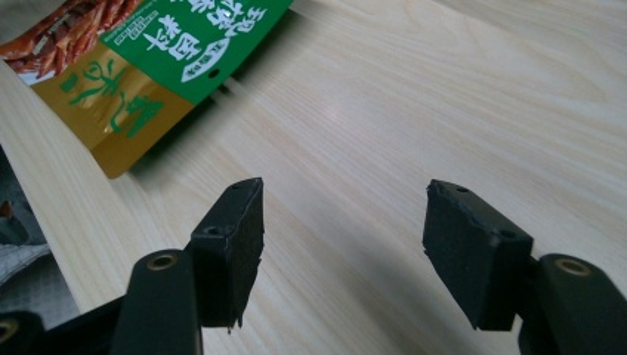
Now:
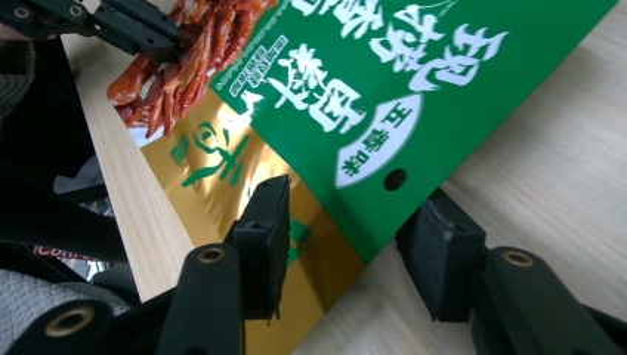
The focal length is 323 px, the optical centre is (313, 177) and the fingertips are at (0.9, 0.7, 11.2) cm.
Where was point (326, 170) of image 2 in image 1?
[176, 76]
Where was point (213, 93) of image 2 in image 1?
[101, 44]
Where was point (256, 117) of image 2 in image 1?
[133, 56]
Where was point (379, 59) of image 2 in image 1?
[211, 23]
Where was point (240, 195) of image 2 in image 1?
[116, 100]
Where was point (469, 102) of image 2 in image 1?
[249, 39]
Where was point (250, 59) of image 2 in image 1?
[131, 23]
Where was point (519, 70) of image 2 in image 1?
[270, 23]
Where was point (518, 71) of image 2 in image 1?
[270, 24]
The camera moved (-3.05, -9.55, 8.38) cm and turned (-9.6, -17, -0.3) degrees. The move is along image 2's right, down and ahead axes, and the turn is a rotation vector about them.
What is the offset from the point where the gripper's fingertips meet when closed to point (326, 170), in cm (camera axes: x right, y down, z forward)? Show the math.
In image 1: (176, 76)
Lens distortion: small
Corrected for the turn = (176, 76) rotated by (9.6, 17, 0.3) degrees = (275, 23)
Parallax in y = 23 - 170 = -147 px
Pixels from centre = 23 - 177 = -154 px
Depth = (focal length * move down - pixels from centre * move ahead) / parallax = (323 * (-9.55) - (-154) * 8.38) / (-147) = (-3084.65 - (-1290.52)) / (-147) = -1794.13 / (-147) = 12.2 cm
Right of the camera = (x - centre x) * depth / focal length = (326 - 313) * 12.2 / 323 = 0.5 cm
Down from the camera = (y - centre y) * depth / focal length = (170 - 177) * 12.2 / 323 = -0.3 cm
Offset = (right, down, depth) - fingertips = (0.5, -0.3, 12.2) - (0.9, 0.7, 11.2) = (-0.4, -1.0, 1.0) cm
Between the fingers? maybe
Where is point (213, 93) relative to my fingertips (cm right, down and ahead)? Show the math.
In image 1: (101, 44)
Lens distortion: small
Corrected for the turn = (101, 44) rotated by (9.6, 17, 0.3) degrees = (209, -2)
Parallax in y = -2 - 93 = -95 px
Pixels from centre = -2 - 177 = -179 px
Depth = (focal length * move down - pixels from centre * move ahead) / parallax = (323 * (-9.55) - (-179) * 8.38) / (-95) = (-3084.65 - (-1500.02)) / (-95) = -1584.63 / (-95) = 16.7 cm
Right of the camera = (x - centre x) * depth / focal length = (213 - 313) * 16.7 / 323 = -5.2 cm
Down from the camera = (y - centre y) * depth / focal length = (93 - 177) * 16.7 / 323 = -4.3 cm
Offset = (right, down, depth) - fingertips = (-5.2, -4.3, 16.7) - (0.9, 0.7, 11.2) = (-6.1, -5.0, 5.5) cm
Between the fingers? no
